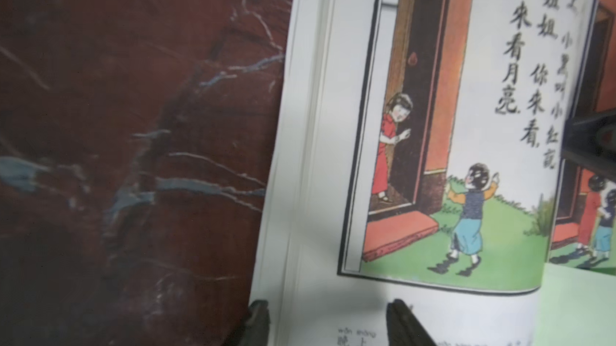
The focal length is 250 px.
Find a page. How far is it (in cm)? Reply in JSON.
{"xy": [445, 55], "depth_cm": 9.9}
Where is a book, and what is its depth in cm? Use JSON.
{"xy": [428, 204], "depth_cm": 10.2}
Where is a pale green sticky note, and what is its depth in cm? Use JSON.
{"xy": [605, 318], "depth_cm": 13.9}
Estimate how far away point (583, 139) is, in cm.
12.4
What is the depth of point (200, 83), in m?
0.093
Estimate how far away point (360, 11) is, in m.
0.100
